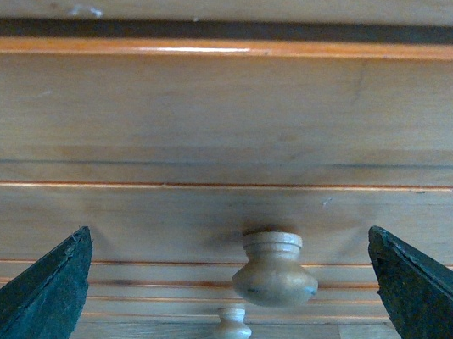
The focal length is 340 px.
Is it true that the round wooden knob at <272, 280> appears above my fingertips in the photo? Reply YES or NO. NO
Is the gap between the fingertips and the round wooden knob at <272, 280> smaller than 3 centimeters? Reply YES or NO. YES
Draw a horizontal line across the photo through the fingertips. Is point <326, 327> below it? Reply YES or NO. YES
